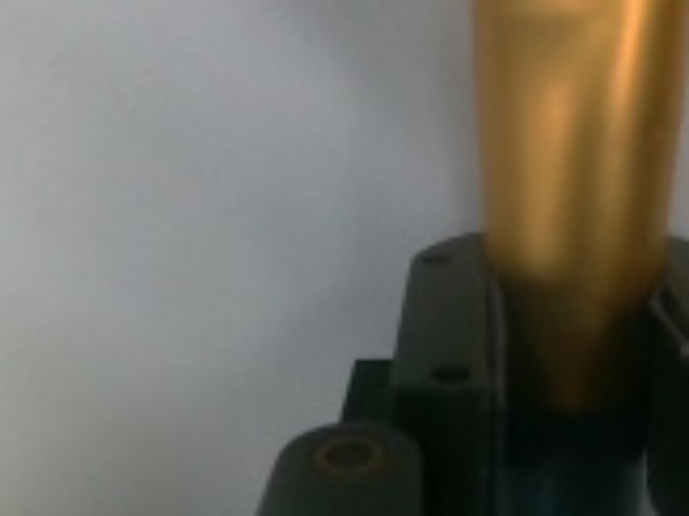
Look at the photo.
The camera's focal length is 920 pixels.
Tell me the distance from the camera to the brush at (585, 69). Tell me briefly.
Answer:
Looks like 68 millimetres.
Give me the depth of pixel (551, 137). Tell me briefly.
Answer:
The camera is 71 millimetres from pixel (551, 137).
how far away is pixel (551, 437) from the camera in this shot
Tell me briefly.
Answer:
Maybe 80 millimetres.
